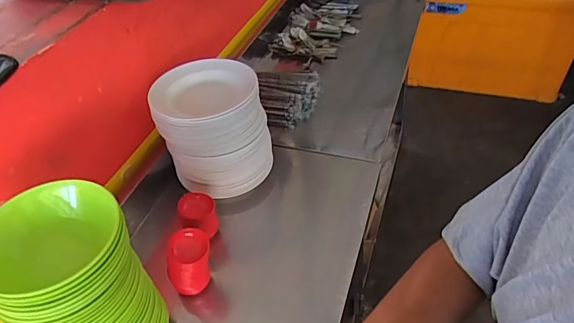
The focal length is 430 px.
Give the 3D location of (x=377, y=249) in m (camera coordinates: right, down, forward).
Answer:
(0.395, 0.384, 1.875)

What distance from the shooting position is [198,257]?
0.730 metres

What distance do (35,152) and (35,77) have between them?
128 millimetres

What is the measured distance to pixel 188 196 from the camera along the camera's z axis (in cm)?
87.8

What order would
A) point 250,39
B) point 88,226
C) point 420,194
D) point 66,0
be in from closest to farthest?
1. point 88,226
2. point 66,0
3. point 250,39
4. point 420,194

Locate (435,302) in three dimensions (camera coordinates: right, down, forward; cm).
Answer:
(14.6, 13.9, 42.2)

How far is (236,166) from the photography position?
3.089 feet

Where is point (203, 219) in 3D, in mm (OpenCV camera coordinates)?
(-161, 111, 825)

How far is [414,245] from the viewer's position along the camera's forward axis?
1923 millimetres

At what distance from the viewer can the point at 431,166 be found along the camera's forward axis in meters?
2.112

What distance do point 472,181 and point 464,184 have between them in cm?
5.1

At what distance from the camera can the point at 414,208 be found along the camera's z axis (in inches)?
76.89

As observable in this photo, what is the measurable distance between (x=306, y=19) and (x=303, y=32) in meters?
0.123

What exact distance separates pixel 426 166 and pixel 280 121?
1.152m

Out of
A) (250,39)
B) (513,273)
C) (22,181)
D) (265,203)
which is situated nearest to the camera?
(513,273)

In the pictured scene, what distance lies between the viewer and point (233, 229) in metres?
0.987

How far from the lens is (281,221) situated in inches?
40.54

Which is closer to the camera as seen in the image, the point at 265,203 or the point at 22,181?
the point at 22,181

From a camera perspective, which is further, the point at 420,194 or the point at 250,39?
the point at 420,194

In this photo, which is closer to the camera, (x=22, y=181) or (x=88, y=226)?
(x=88, y=226)

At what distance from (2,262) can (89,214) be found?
4.38 inches

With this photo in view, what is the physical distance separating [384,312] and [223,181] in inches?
23.40

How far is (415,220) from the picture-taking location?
6.344 feet
